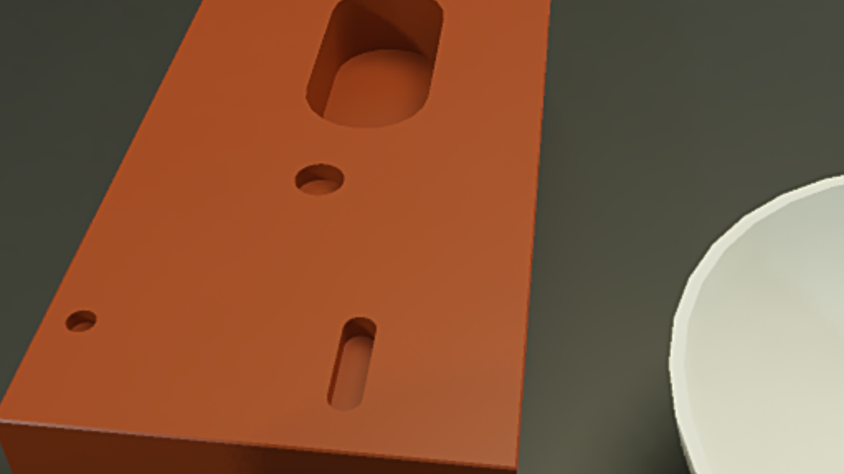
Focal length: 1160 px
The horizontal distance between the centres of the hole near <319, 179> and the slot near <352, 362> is 7 centimeters.
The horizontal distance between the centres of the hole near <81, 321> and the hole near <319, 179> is 7 centimeters.
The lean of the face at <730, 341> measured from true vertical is 31°.
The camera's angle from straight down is 48°.
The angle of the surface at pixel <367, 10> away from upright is 0°.
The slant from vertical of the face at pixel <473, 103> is 90°.
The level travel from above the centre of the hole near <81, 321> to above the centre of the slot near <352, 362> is 7 centimeters.
